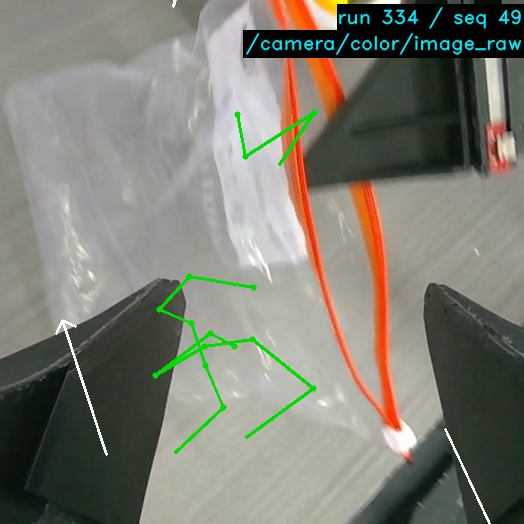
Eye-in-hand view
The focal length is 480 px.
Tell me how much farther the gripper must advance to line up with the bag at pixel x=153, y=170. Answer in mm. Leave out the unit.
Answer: 229
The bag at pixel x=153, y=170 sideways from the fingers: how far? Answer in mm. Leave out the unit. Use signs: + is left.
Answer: 134
